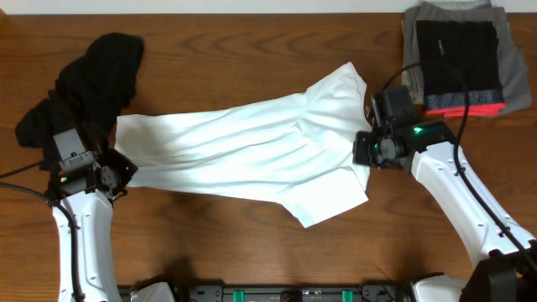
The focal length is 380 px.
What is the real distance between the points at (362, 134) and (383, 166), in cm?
7.3
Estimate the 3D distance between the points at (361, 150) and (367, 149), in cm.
1.3
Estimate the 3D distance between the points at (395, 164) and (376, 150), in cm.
7.1
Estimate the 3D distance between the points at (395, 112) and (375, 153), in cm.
10.9
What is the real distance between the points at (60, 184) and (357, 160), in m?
0.503
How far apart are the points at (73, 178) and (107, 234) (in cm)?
9.7
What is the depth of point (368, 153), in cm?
73.8
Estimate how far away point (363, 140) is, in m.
0.742
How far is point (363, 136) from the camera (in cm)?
74.3
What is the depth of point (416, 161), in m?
0.551
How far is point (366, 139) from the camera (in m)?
0.743
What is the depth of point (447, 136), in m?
0.553
